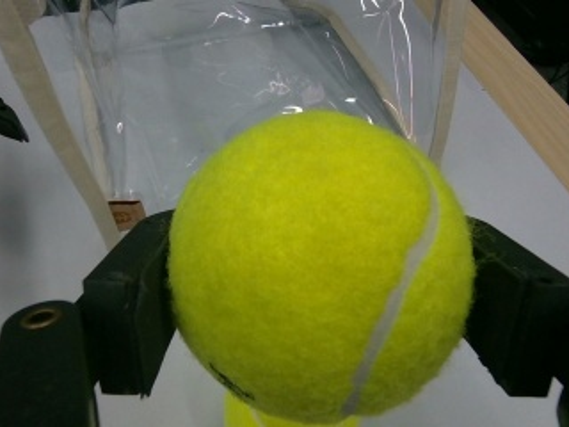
Prompt: the depth at the surface at (x=340, y=95)?
[A] 57.3 centimetres [B] 34.5 centimetres
Response: B

Prompt: Out of the bag at pixel (x=256, y=80) and the held ball at pixel (x=319, y=267), which one is the farther away?
[A] the bag [B] the held ball
Response: A

Prompt: distance from camera to the surface at (x=54, y=70)?
[A] 32.6 centimetres [B] 51.0 centimetres
Response: A

Prompt: What's the distance from my viewpoint to the surface at (x=192, y=104)?
[A] 20.9 centimetres [B] 32.6 centimetres
Response: B

